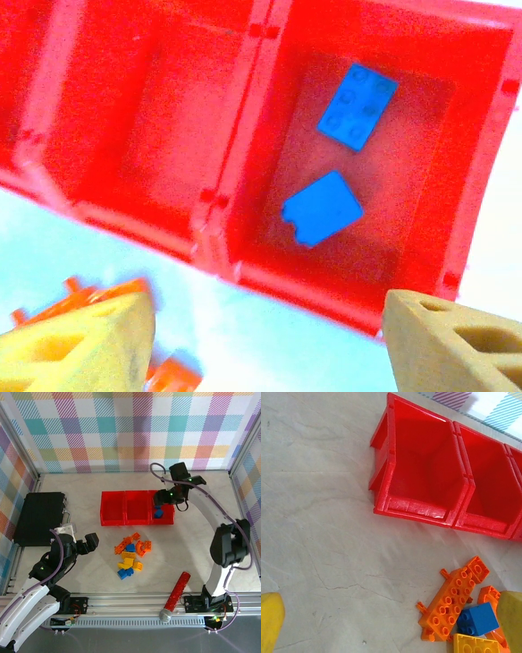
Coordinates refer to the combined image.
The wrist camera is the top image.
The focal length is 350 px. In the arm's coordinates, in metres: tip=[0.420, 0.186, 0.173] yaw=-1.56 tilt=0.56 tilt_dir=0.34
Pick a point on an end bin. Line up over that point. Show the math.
End bin: at (414, 142)
Spot straight below the gripper: (308, 249)
Error right in the picture: about 0.069 m
Error up in the picture: about 0.067 m
Picture right, in the arm's axes = (cos(yaw), sin(yaw)) = (cos(-1.56), sin(-1.56)) = (0.011, -1.000)
Picture up, in the arm's axes = (-sin(yaw), cos(yaw)) = (1.000, 0.011)
Move = error right * picture right + error up * picture up = 0.069 * (0.011, -1.000) + 0.067 * (1.000, 0.011) = (0.068, -0.068) m
New position = tip + move = (0.420, 0.186) + (0.068, -0.068) = (0.488, 0.118) m
Distance to move = sqrt(0.068^2 + (-0.068)^2) = 0.096 m
Lined up already (within 0.02 m)? 0.096 >= 0.02, so no
